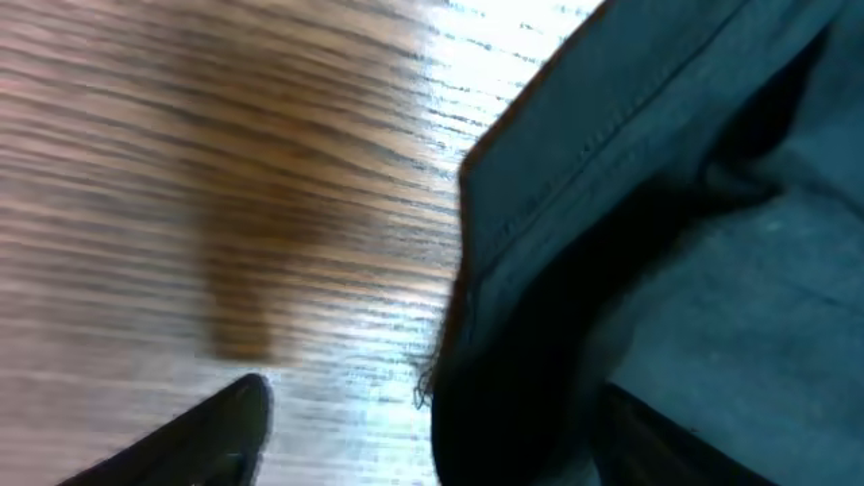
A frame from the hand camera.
To point straight at the shirt near (648, 203), the robot's hand shifts in its camera picture up.
From the lens, the shirt near (648, 203) is about 10.9cm away.
Measured left/right from the fingertips, the shirt near (648, 203) sits 5.4cm right.
